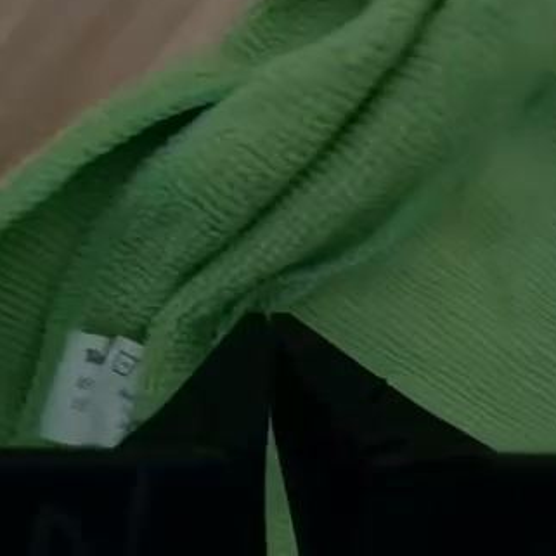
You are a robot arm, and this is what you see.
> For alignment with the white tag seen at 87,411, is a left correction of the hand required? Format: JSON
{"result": true}
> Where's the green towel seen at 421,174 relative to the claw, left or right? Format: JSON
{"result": "right"}
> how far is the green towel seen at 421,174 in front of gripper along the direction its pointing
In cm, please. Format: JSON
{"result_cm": 1.2}
